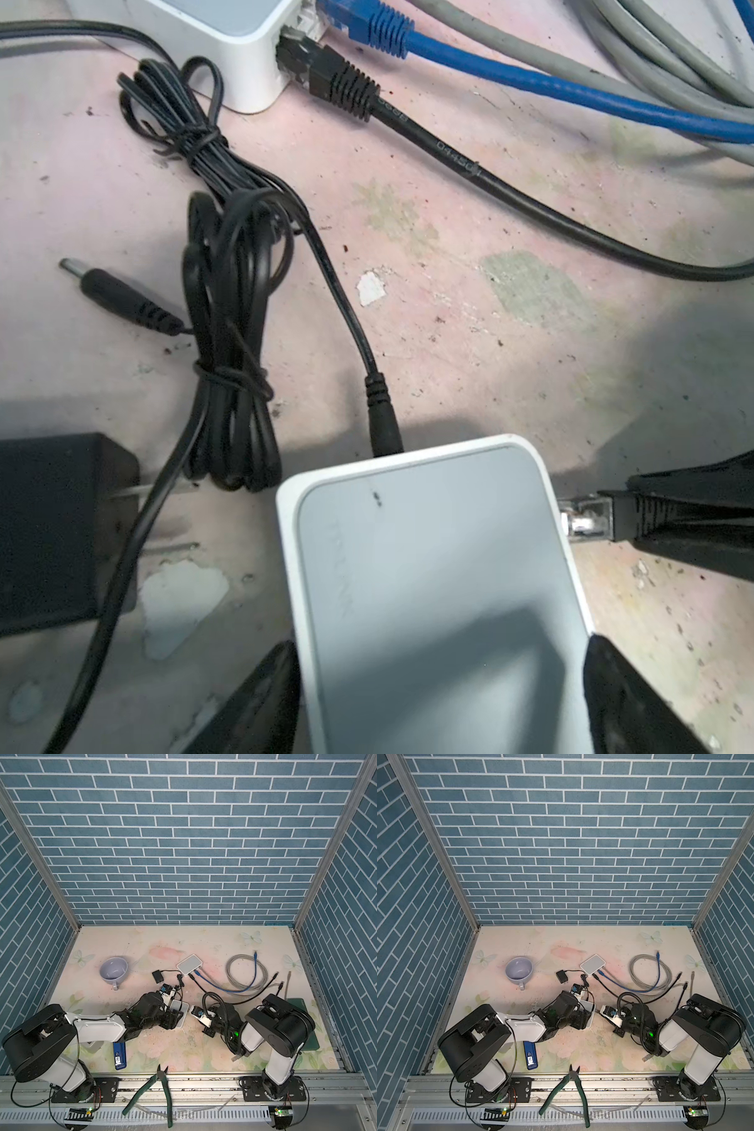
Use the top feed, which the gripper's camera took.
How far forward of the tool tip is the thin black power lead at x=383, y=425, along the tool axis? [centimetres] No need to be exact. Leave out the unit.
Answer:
4
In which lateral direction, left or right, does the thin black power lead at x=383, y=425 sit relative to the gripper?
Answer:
left
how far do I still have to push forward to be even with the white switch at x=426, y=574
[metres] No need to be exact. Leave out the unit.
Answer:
0.01
